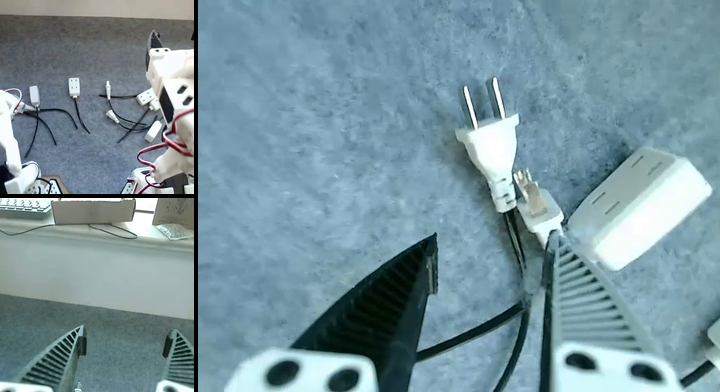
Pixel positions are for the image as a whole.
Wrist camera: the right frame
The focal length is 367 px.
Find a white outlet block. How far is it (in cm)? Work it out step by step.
Pixel: (639, 207)
Endpoints: (608, 176), (662, 237)
Size in the image = sqrt((662 - 608)**2 + (237 - 176)**2) = 81 px
True size ~ 3.3 cm
Depth = focal length * true size / size in the image = 367 * 3.3 / 81 = 15.0 cm
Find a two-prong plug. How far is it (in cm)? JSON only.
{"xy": [491, 144], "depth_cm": 14.4}
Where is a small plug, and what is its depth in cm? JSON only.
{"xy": [536, 207], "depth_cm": 15.5}
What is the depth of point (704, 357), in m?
0.19
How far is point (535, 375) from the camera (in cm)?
18.5
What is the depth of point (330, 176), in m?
0.15
